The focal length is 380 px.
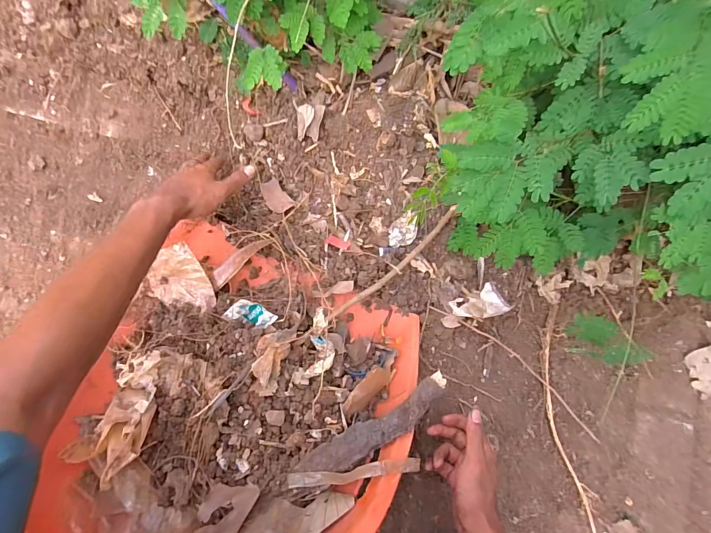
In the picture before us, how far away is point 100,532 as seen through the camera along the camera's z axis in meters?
0.40

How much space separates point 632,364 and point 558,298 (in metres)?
0.16

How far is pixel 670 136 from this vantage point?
31.0 cm

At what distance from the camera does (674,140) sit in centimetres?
31.1

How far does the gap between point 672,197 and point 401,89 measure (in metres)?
0.39

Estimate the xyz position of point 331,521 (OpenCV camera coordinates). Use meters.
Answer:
(-0.027, 0.286, 0.420)

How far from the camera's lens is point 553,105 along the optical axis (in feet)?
1.30

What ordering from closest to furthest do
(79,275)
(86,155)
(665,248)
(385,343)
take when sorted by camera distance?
(79,275) → (665,248) → (385,343) → (86,155)

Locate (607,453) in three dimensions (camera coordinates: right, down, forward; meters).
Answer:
(0.378, 0.281, 0.562)

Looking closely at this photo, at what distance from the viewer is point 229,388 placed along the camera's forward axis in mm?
433

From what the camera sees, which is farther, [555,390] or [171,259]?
[555,390]

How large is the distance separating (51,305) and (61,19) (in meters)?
0.60

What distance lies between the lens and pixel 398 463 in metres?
0.44

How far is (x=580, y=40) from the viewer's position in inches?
14.59

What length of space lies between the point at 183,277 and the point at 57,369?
0.25m

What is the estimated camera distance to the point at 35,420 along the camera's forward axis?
0.840ft

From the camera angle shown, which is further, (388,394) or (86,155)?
(86,155)

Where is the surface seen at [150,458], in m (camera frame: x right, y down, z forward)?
(-0.233, 0.218, 0.426)

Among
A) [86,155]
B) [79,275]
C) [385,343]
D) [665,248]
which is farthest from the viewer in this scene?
[86,155]

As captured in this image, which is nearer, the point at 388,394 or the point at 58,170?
the point at 388,394

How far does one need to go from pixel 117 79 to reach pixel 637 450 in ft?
3.29

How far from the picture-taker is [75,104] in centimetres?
60.1

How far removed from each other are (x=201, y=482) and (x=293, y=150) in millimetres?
456
